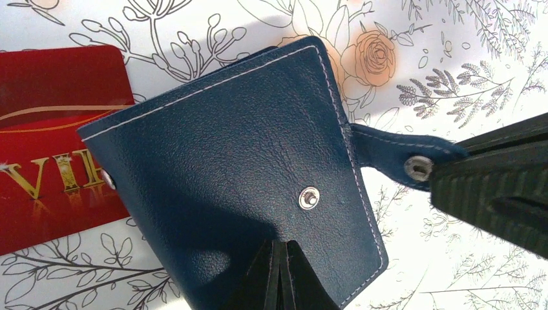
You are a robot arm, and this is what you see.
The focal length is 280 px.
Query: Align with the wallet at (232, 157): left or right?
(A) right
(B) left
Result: B
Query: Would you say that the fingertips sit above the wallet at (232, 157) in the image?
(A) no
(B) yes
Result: A
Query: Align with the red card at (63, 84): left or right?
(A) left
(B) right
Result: A
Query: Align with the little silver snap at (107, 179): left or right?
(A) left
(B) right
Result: A
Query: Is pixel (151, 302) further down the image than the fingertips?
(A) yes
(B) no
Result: A
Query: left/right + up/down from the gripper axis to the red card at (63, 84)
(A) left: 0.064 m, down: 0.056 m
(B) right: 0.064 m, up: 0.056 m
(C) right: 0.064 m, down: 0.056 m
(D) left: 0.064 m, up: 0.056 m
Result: D
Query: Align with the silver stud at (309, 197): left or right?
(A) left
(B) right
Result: B
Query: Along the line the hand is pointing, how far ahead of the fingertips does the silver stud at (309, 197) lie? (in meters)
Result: 0.013 m.
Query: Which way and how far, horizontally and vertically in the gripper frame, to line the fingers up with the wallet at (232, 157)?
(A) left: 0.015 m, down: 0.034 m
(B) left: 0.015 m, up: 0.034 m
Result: B
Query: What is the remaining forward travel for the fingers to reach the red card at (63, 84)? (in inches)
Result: 0.4 in.
